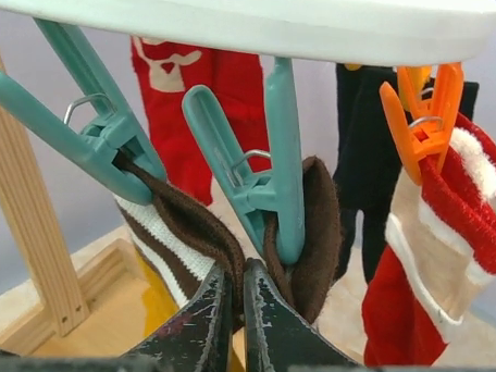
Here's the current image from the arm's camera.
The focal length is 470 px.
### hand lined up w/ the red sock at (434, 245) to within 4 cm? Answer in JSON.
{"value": false}

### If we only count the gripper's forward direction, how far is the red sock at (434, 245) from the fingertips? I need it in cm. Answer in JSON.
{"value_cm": 4.0}

